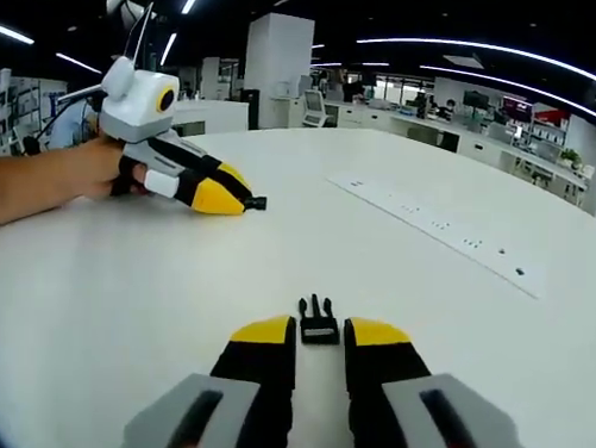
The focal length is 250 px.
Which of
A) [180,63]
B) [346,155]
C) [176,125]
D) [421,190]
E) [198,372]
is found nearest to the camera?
[198,372]

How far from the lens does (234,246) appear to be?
19.9 centimetres

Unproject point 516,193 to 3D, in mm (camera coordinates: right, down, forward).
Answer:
(443, -56, 362)

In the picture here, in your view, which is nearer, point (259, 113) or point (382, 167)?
point (382, 167)

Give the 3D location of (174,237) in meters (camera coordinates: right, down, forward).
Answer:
(-0.110, 0.013, 0.203)

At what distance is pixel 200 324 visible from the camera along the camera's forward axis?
130mm

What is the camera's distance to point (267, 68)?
3.807m

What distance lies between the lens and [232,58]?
465.4cm

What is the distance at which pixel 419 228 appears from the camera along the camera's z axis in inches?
9.05

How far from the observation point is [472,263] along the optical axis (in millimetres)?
178

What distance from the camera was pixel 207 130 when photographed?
6.119ft

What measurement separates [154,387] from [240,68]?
19.031ft

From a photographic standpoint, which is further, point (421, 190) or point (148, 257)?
point (421, 190)

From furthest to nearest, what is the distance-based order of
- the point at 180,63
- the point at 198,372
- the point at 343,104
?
the point at 180,63
the point at 343,104
the point at 198,372

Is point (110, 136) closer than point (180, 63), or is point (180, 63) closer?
point (110, 136)

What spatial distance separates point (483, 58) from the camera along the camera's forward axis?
10.072 ft

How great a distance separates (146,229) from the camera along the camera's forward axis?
0.211 m

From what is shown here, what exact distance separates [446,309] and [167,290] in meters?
0.188

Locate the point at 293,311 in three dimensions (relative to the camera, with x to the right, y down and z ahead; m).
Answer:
(-0.003, 0.052, 0.143)

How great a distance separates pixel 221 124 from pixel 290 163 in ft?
5.856

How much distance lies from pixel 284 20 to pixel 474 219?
4.946 m

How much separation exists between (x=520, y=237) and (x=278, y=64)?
185.07 inches

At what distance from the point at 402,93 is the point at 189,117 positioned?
4533mm
